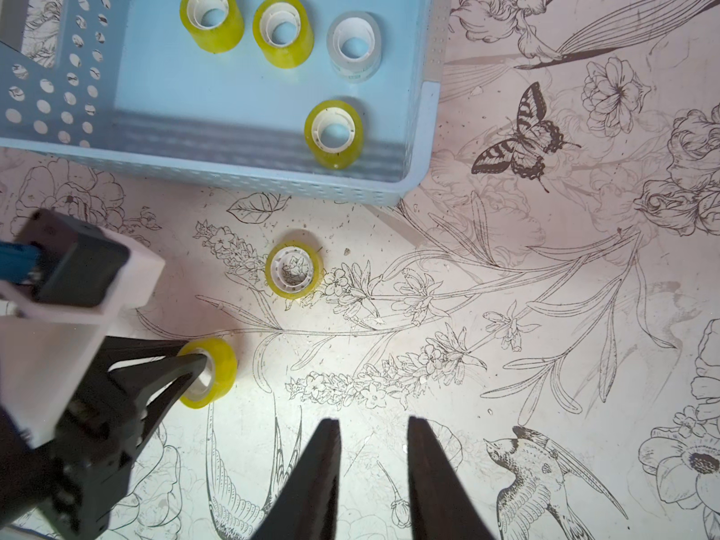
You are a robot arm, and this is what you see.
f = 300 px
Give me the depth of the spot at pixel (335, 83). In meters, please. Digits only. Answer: 0.269
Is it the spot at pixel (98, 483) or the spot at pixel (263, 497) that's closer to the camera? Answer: spot at pixel (98, 483)
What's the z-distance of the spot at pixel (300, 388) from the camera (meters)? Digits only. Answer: 0.266
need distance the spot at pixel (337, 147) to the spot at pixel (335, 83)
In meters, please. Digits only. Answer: 0.055
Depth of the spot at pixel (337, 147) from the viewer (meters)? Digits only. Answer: 0.266
